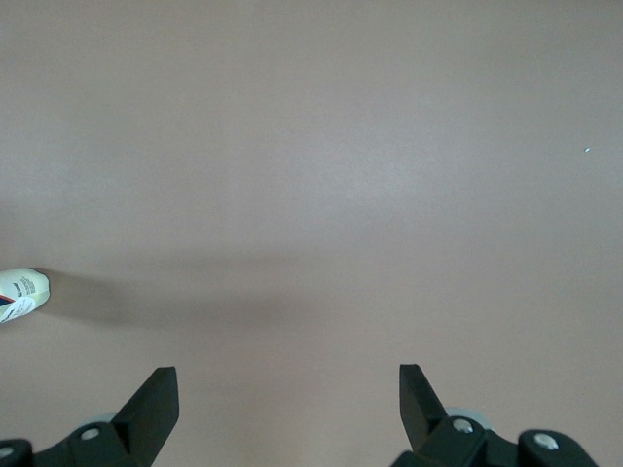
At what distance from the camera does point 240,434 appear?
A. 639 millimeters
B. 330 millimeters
A. 639 millimeters
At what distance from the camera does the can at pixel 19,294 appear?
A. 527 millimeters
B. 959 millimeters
A. 527 millimeters
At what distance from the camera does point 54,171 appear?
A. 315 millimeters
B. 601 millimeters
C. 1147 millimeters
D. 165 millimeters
B. 601 millimeters
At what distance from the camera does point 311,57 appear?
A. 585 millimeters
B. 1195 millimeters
A. 585 millimeters
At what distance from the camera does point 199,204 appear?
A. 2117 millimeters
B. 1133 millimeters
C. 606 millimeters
C. 606 millimeters
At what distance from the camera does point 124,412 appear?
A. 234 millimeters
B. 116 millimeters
B. 116 millimeters
